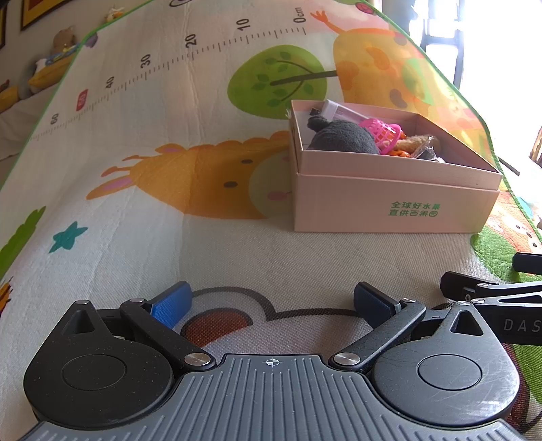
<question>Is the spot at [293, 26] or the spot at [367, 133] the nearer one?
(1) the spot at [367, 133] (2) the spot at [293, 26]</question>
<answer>1</answer>
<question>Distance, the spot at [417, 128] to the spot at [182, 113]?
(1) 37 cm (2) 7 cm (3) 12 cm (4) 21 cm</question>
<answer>1</answer>
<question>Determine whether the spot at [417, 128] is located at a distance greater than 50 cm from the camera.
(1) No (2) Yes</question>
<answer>1</answer>
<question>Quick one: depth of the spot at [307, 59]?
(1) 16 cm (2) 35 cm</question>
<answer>2</answer>
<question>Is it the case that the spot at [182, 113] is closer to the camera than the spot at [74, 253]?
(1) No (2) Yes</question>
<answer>1</answer>
